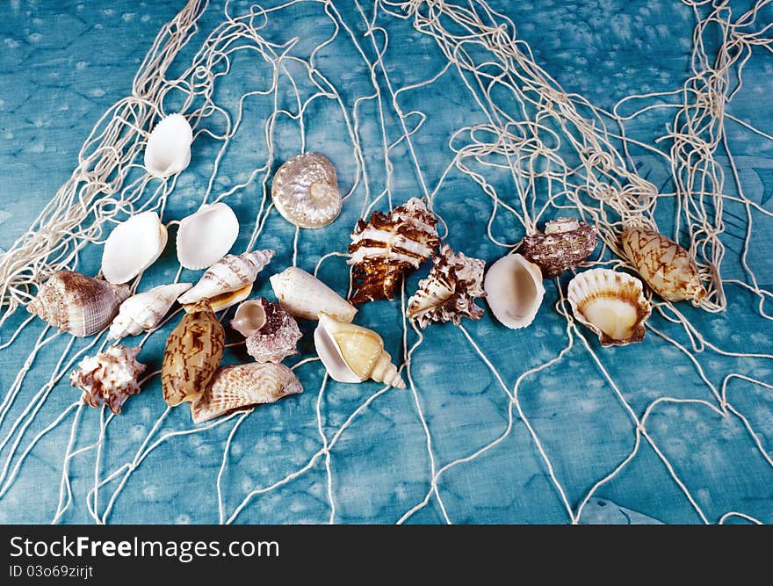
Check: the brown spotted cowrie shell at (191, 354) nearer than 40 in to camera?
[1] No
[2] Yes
[2]
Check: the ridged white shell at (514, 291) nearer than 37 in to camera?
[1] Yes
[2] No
[1]
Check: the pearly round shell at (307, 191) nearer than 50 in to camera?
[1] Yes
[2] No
[1]
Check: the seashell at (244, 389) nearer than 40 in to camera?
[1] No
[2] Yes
[2]
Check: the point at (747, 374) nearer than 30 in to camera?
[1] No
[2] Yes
[2]
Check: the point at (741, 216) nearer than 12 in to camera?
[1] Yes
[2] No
[2]
